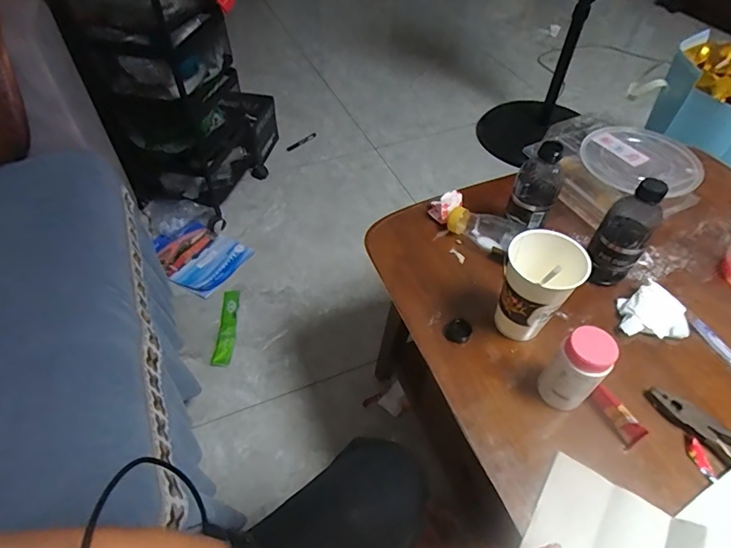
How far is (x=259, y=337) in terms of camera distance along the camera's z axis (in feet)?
3.647

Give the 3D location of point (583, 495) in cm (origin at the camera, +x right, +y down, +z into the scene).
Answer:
(22.4, 22.8, 46.8)

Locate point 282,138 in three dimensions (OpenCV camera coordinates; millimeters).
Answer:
(-308, -497, 1645)

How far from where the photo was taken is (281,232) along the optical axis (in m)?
1.370

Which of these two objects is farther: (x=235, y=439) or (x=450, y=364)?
(x=235, y=439)

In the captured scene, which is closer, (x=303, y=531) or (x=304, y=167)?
(x=303, y=531)

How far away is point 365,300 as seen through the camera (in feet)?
3.809

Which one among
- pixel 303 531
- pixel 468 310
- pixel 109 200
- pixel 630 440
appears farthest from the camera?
pixel 109 200

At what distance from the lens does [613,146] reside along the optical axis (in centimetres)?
71.4

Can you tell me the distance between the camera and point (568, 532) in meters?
0.447

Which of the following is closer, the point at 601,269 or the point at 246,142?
the point at 601,269

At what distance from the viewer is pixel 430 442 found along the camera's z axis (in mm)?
932

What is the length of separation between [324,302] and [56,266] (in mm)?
616

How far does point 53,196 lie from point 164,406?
1.330ft

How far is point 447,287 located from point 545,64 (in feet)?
5.145

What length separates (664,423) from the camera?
520 mm

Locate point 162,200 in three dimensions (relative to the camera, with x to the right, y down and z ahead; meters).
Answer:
(-0.627, -0.225, 1.370)

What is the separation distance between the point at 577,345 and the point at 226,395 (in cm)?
77.8

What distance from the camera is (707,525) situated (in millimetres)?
451

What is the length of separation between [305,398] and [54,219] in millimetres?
598

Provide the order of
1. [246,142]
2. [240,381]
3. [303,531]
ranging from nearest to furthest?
[303,531], [240,381], [246,142]

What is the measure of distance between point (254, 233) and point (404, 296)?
83.4 centimetres

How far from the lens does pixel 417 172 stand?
1.573 metres
